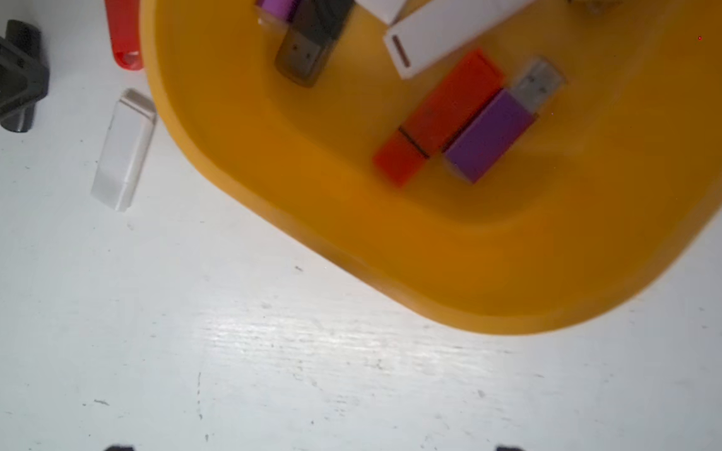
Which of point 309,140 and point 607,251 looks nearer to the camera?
point 607,251

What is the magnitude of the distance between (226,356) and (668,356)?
0.630 ft

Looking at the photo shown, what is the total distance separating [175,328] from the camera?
212 mm

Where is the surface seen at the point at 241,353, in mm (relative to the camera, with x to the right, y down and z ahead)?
(-62, 61, 210)

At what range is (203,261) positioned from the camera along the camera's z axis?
0.203 metres

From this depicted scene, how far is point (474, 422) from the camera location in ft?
0.666

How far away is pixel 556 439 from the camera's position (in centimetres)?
20.0

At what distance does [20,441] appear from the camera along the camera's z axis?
0.789 feet

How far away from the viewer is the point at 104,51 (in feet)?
0.614

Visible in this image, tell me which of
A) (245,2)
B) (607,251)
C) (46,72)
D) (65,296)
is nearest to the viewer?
(607,251)

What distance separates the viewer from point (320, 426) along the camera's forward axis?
0.213 metres

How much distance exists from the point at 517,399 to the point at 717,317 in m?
0.079

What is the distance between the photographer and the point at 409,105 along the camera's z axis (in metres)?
0.179

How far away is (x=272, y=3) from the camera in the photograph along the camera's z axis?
0.169m

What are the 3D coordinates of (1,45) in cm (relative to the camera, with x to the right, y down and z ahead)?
(-15.9, -7.5, 16.8)

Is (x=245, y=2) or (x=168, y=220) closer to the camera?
(x=245, y=2)

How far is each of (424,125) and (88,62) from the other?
0.161 metres

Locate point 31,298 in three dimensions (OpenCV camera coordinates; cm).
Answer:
(-19.0, 3.9, 21.9)

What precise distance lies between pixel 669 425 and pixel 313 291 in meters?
0.155

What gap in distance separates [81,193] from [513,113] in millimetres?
206

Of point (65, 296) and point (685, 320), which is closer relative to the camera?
point (685, 320)

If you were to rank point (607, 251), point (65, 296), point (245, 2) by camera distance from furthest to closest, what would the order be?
point (65, 296), point (245, 2), point (607, 251)

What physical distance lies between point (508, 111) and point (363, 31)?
0.064 metres
